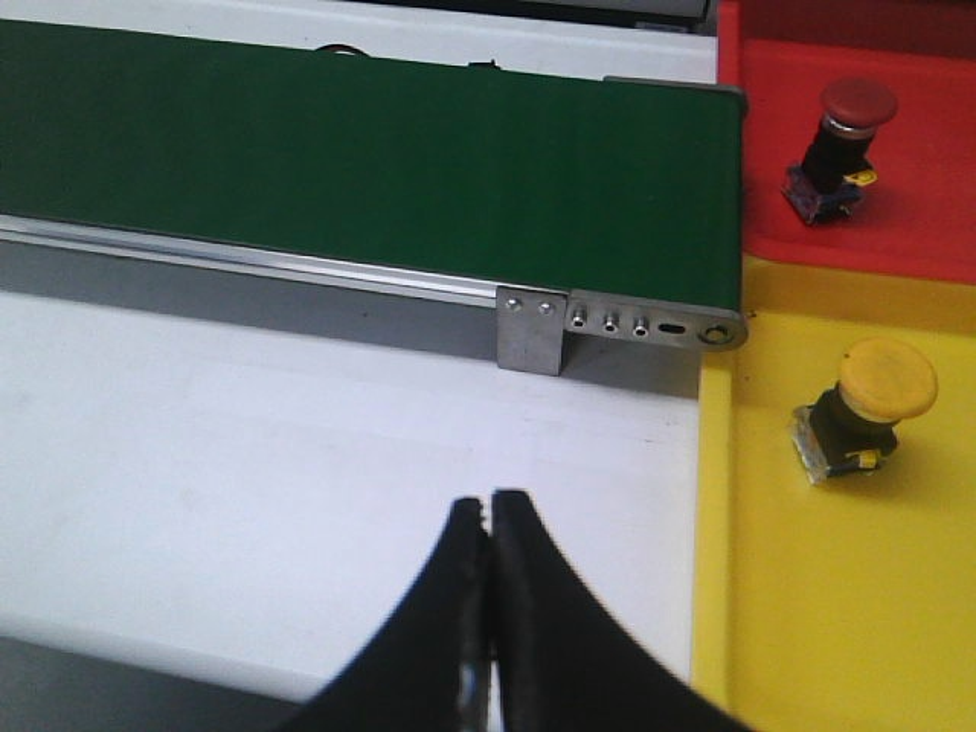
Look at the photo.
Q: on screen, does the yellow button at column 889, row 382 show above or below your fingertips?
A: above
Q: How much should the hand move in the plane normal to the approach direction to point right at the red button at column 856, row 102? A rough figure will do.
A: right by 7 inches, then up by 2 inches
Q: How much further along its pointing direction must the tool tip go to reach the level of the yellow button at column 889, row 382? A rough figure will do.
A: 7 inches
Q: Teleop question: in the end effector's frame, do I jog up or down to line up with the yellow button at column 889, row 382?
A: down
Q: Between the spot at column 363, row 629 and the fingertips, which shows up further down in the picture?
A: the spot at column 363, row 629
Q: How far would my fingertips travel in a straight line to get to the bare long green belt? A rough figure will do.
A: 11 inches
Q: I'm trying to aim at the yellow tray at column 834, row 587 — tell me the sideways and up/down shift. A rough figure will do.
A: right by 6 inches, then down by 6 inches
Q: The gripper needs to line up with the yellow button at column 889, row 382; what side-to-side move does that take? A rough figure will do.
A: right by 6 inches
